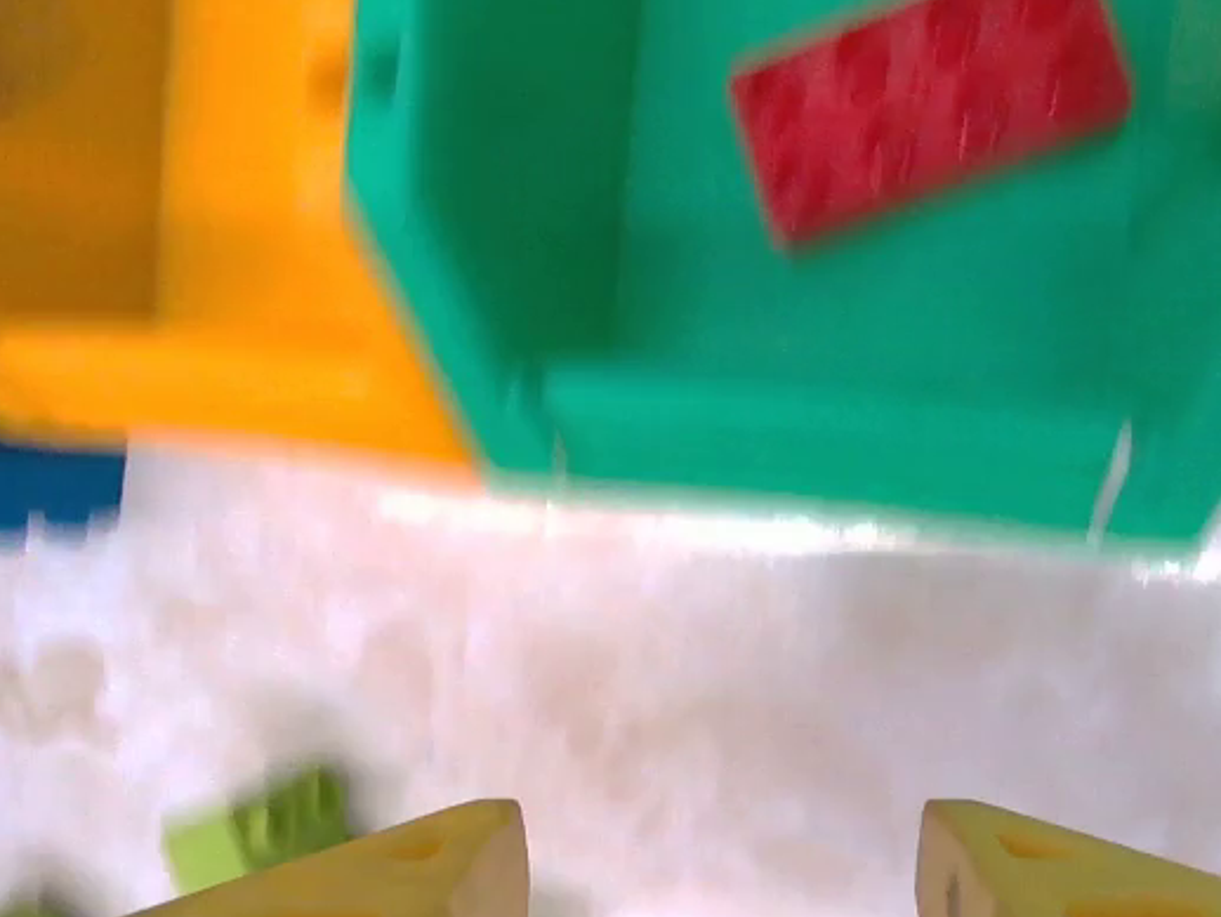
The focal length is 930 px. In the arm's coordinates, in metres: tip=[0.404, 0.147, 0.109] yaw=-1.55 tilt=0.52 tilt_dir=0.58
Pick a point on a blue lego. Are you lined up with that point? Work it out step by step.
Blue lego: at (12, 484)
Where the gripper would land: (860, 662)
Offset right in the image ≈ -0.187 m
Offset up in the image ≈ 0.036 m
Image right, in the arm's axes = (cos(yaw), sin(yaw)) = (cos(-1.55), sin(-1.55)) = (0.021, -1.000)
Image up, in the arm's axes = (-sin(yaw), cos(yaw)) = (1.000, 0.021)
Move = offset right × image right + offset up × image up = -0.187 × (0.021, -1.000) + 0.036 × (1.000, 0.021) = (0.032, 0.188) m
New position = tip + move = (0.404, 0.147) + (0.032, 0.188) = (0.436, 0.335) m
Length of the move = √(0.032² + 0.188²) = 0.191 m
Lined up (within 0.02 m)? 0.191 ≥ 0.02, so no
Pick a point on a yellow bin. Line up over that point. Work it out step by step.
Yellow bin: at (168, 274)
Where the gripper would land: (860, 662)
Offset right in the image ≈ -0.166 m
Offset up in the image ≈ 0.086 m
Image right, in the arm's axes = (cos(yaw), sin(yaw)) = (cos(-1.55), sin(-1.55)) = (0.021, -1.000)
Image up, in the arm's axes = (-sin(yaw), cos(yaw)) = (1.000, 0.021)
Move = offset right × image right + offset up × image up = -0.166 × (0.021, -1.000) + 0.086 × (1.000, 0.021) = (0.083, 0.168) m
New position = tip + move = (0.404, 0.147) + (0.083, 0.168) = (0.487, 0.315) m
Length of the move = √(0.083² + 0.168²) = 0.187 m
Lined up to begin with (within 0.02 m)? 0.187 ≥ 0.02, so no
